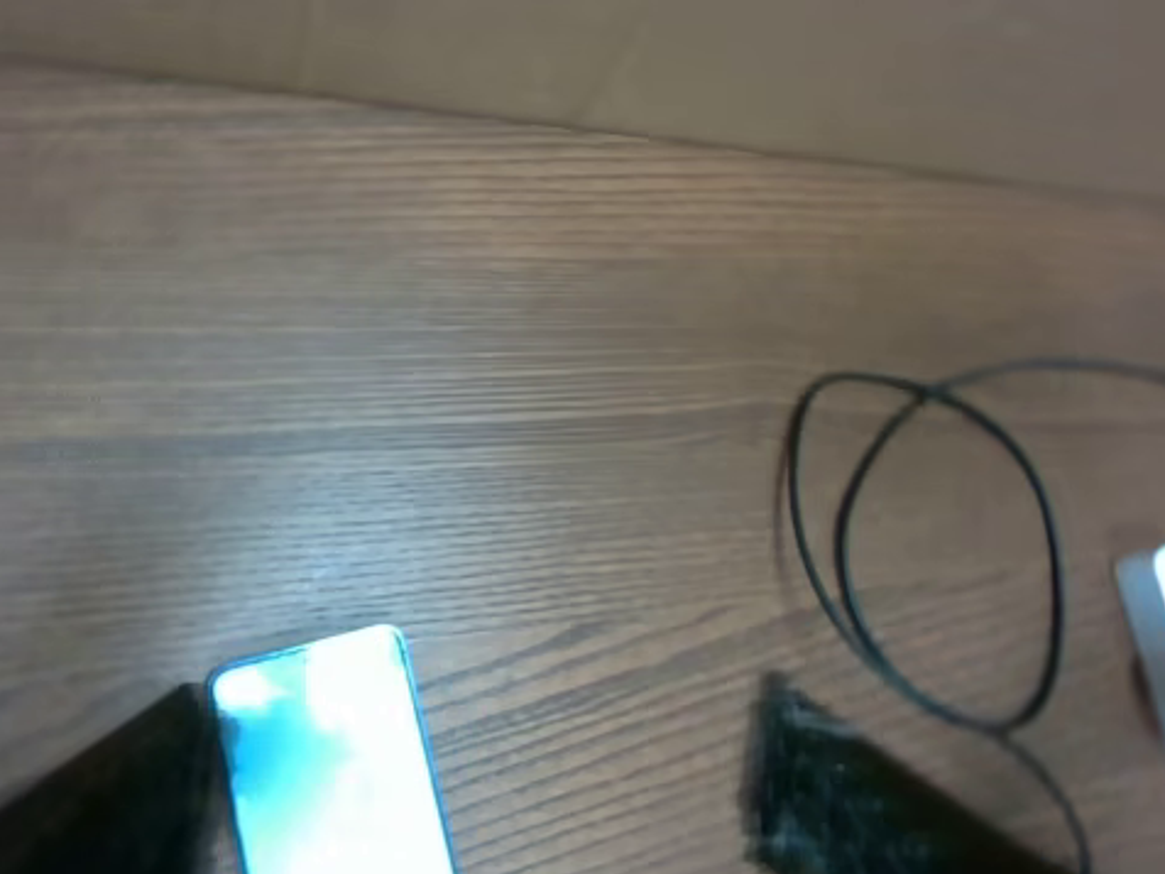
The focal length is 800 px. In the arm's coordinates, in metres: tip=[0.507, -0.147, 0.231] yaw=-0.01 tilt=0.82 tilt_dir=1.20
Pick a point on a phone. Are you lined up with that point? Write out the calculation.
Phone: at (336, 811)
Going straight down, the gripper lands at: (278, 694)
Gap right in the image ≈ 0.024 m
Gap up in the image ≈ -0.042 m
Image right, in the arm's axes = (cos(yaw), sin(yaw)) = (cos(-0.01), sin(-0.01)) = (1.000, -0.010)
Image up, in the arm's axes = (-sin(yaw), cos(yaw)) = (0.010, 1.000)
Move = gap right × image right + gap up × image up = 0.024 × (1.000, -0.010) + (-0.042) × (0.010, 1.000) = (0.024, -0.042) m
New position = tip + move = (0.507, -0.147) + (0.024, -0.042) = (0.531, -0.189) m
Length of the move = √(0.024² + (-0.042)²) = 0.048 m
Lined up (within 0.02 m)? 0.048 ≥ 0.02, so no
